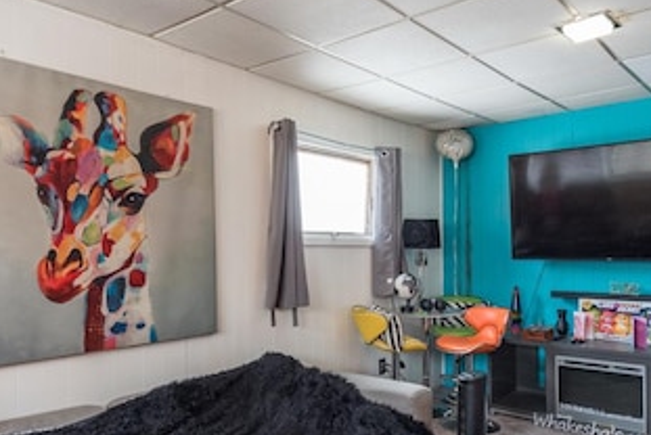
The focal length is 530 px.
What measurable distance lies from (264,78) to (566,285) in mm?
2850

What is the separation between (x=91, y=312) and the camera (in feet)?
8.72

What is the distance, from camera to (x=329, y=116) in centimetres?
398

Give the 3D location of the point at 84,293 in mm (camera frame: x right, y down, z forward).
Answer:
(-1098, 372, 2648)

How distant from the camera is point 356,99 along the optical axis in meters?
3.97

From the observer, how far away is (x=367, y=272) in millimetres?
4198

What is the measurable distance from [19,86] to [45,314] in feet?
3.27

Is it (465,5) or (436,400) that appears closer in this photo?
(465,5)

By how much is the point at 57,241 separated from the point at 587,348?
131 inches

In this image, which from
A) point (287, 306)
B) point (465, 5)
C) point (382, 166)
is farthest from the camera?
point (382, 166)

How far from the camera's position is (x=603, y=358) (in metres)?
3.46

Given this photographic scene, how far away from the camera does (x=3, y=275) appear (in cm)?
243

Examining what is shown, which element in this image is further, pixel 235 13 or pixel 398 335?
pixel 398 335

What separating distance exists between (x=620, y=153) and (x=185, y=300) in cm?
313

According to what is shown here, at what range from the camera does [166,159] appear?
2.97m

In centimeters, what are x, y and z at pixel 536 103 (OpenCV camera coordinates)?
(167, -88, 402)

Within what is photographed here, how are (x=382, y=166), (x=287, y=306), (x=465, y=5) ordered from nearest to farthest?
1. (x=465, y=5)
2. (x=287, y=306)
3. (x=382, y=166)

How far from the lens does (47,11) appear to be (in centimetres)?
267

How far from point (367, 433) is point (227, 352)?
1194 mm

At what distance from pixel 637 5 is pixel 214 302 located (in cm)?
266

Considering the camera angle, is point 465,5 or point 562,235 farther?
point 562,235

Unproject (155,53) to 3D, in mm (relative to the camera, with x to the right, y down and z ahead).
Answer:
(-863, -856, 3034)

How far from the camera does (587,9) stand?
2.44 metres
